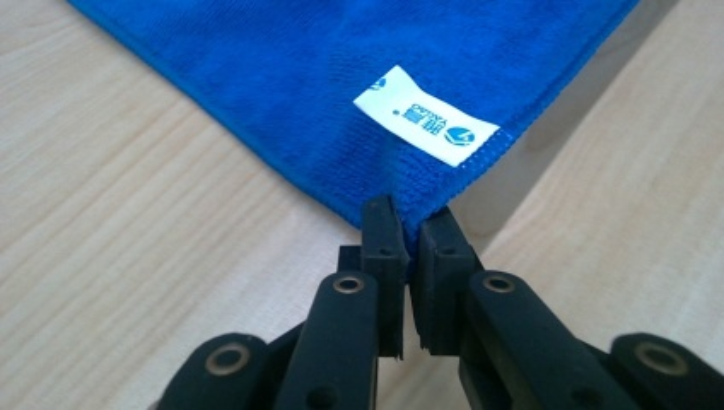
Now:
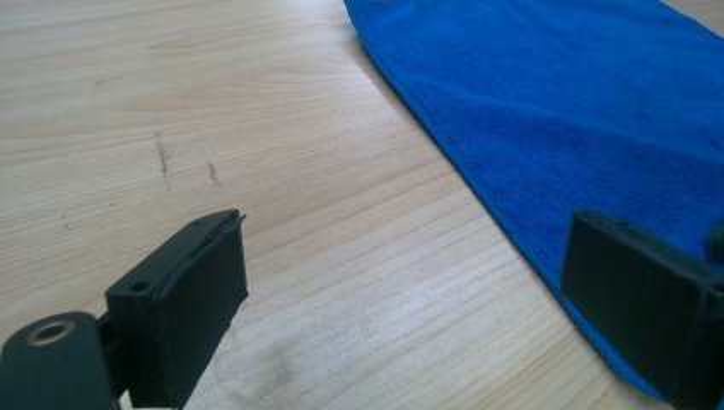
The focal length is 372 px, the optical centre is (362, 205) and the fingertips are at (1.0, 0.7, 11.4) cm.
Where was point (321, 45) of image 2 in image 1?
[13, 6]
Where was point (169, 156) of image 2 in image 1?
out of view
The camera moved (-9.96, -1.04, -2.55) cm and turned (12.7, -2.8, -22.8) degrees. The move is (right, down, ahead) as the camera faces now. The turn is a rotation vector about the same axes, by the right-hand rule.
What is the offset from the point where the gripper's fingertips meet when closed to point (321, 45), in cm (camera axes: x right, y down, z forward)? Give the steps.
Same point in image 1: (13, 6)
Lens distortion: small
With the camera's turn undone = (13, 6) rotated by (-12.7, 2.8, 22.8) degrees = (155, 10)
Shift in x = 155 - 321 = -166 px
Pixels from centre = 155 - 362 = -207 px
Depth = (focal length · move right - pixels from centre · move ahead) / shift = (372 · (-9.96) - (-207) · (-2.55)) / (-166) = (-3705.12 - 527.85) / (-166) = -4232.97 / (-166) = 25.5 cm
Right of the camera = (x - centre x) · depth / focal length = (321 - 362) · 25.5 / 372 = -2.8 cm
Down from the camera = (y - centre y) · depth / focal length = (45 - 205) · 25.5 / 372 = -11.0 cm
Offset = (right, down, depth) - fingertips = (-2.8, -11.0, 25.5) - (1.0, 0.7, 11.4) = (-3.8, -11.7, 14.1) cm
Would closing now pinch that exact spot? no
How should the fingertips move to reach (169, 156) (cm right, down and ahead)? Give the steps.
Same point in image 1: out of view, so can't triangulate
Estimated depth ≈ 18.5 cm
Right of the camera = (x - centre x) · depth / focal length = (169 - 362) · 18.5 / 372 = -9.6 cm
Down from the camera = (y - centre y) · depth / focal length = (156 - 205) · 18.5 / 372 = -2.4 cm
Offset = (right, down, depth) - fingertips = (-9.6, -2.4, 18.5) - (1.0, 0.7, 11.4) = (-10.6, -3.1, 7.1) cm
Would closing now pinch that exact spot? no
